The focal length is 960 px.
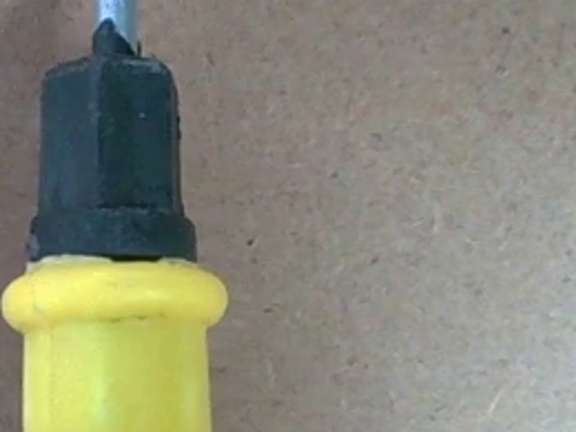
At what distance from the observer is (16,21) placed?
0.325ft

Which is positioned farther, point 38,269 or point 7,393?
point 7,393

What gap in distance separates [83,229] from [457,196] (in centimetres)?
4.6

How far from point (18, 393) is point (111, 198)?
0.036m

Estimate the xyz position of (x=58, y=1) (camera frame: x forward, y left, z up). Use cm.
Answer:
(9.9, 2.4, 2.3)

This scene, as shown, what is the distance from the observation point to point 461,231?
0.108 meters

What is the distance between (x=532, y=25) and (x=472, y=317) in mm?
32

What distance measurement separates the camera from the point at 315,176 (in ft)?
0.344

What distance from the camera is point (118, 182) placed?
0.258 ft

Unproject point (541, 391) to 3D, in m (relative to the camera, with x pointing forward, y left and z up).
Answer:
(0.111, -0.026, -0.019)

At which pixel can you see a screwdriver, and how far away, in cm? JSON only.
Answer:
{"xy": [111, 176], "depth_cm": 7.8}

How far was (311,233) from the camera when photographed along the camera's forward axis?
0.346ft

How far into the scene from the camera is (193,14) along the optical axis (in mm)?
101

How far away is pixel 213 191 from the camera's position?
0.341 feet

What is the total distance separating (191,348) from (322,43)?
40mm

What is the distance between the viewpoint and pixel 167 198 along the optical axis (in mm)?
81

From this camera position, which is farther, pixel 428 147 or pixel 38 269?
pixel 428 147
